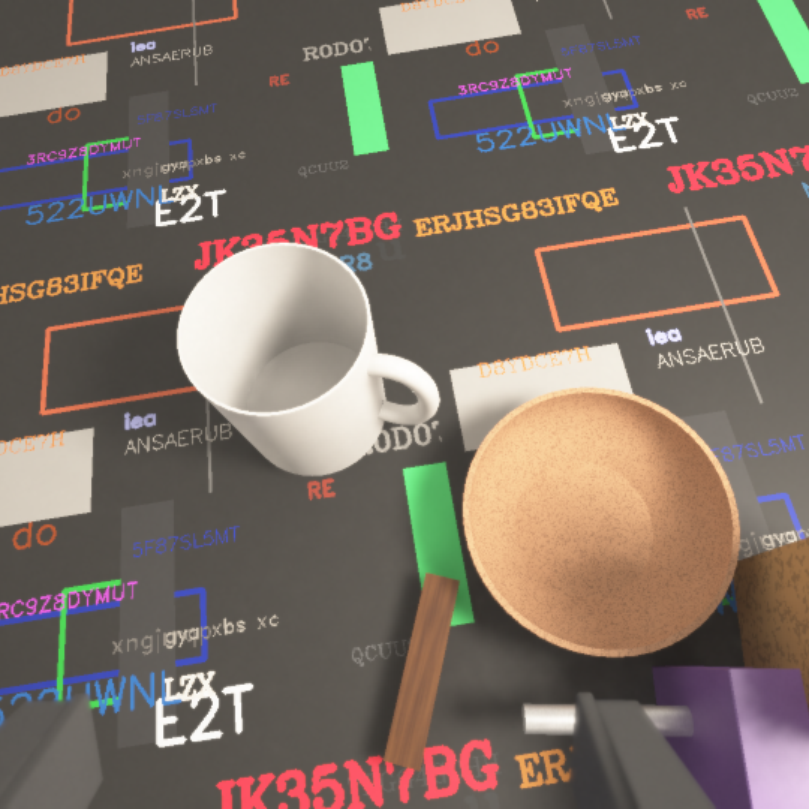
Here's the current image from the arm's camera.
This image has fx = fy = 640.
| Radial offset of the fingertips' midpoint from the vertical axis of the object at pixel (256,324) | 147 mm |
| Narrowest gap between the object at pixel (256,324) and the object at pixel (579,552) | 26 mm |
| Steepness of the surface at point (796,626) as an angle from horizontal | 90 deg |
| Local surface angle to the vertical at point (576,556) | 90 deg |
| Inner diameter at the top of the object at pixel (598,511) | 115 mm |
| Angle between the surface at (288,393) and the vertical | 90 deg |
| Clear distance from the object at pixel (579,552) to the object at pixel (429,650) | 13 mm |
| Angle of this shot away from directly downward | 22 deg |
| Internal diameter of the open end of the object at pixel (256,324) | 78 mm |
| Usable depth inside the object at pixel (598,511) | 35 mm |
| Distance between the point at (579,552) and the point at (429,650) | 87 mm |
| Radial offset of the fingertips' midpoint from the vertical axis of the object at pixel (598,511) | 109 mm |
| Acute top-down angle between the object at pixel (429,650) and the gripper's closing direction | 76 deg |
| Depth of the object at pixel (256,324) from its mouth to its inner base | 88 mm |
